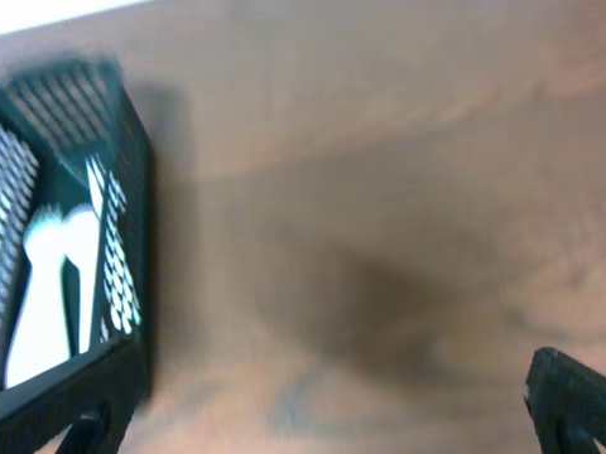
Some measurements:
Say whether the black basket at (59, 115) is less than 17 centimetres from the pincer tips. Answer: no
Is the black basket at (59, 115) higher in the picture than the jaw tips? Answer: yes
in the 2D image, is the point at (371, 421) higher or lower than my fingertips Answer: lower
